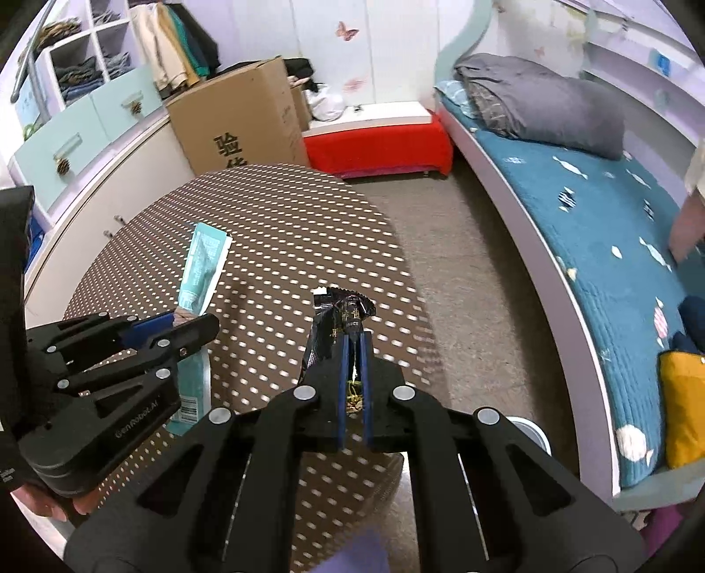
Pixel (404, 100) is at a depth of 1.405 metres.
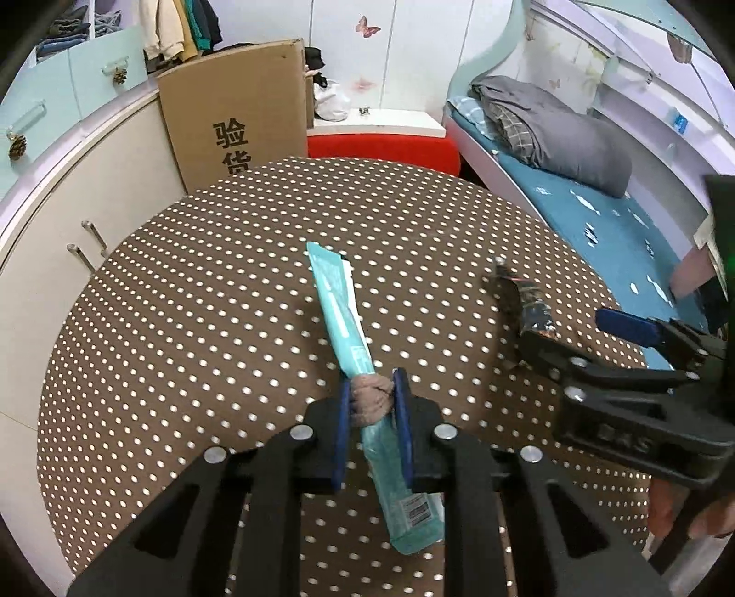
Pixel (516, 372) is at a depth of 0.165 metres.
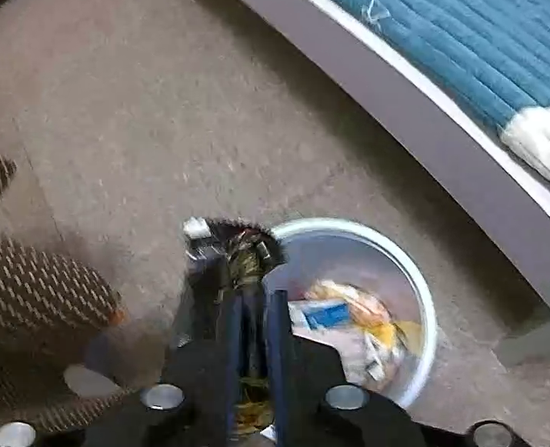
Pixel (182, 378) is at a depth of 0.088 metres.
